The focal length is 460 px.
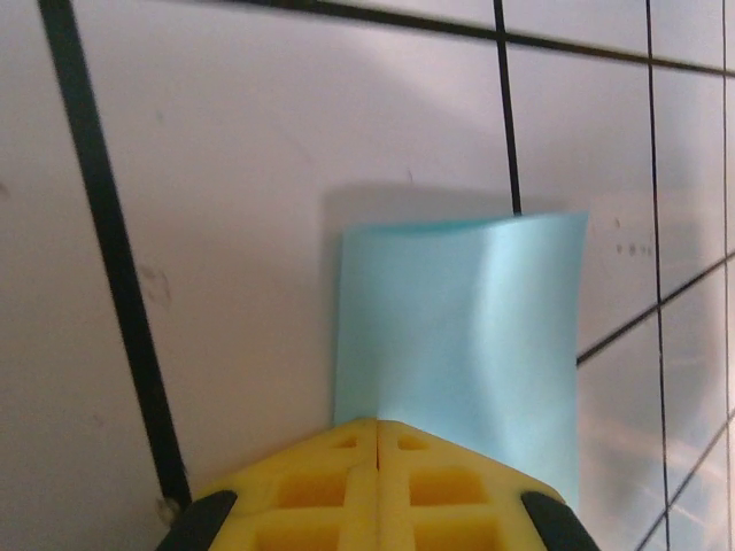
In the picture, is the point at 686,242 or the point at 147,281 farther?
the point at 686,242

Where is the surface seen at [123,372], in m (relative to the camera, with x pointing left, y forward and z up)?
(0.036, 0.066, -0.014)

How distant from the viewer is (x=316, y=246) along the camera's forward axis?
0.282 ft

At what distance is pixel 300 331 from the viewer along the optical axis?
0.278 ft

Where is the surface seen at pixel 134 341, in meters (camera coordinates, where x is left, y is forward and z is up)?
(0.034, 0.067, -0.009)

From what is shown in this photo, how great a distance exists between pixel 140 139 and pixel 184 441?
0.155 feet

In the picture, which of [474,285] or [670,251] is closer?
[474,285]

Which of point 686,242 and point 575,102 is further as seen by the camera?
point 686,242

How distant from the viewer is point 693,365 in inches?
8.93

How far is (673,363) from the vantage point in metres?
0.209

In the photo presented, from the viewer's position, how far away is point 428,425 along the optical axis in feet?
0.340

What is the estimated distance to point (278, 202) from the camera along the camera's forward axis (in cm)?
8.1

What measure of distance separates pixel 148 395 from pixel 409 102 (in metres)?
0.077

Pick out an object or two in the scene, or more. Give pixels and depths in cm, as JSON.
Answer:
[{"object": "white tile", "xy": [231, 172], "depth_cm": 7.5}]

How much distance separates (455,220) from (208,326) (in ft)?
0.208

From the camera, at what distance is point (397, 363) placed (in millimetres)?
97

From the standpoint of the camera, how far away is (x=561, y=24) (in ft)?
0.446

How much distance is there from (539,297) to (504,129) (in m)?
0.048
